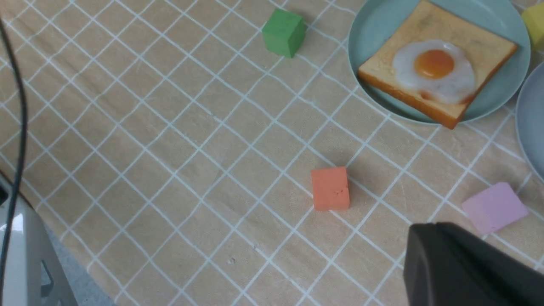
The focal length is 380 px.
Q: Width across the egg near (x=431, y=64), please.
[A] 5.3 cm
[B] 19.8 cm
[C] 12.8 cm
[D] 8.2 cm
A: [D]
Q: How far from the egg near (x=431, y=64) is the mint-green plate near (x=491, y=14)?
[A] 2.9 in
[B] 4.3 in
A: [B]
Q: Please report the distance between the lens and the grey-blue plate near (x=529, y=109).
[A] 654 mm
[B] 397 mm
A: [B]
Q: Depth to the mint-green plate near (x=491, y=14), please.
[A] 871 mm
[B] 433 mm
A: [B]
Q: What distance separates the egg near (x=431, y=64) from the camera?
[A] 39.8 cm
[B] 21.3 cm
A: [A]
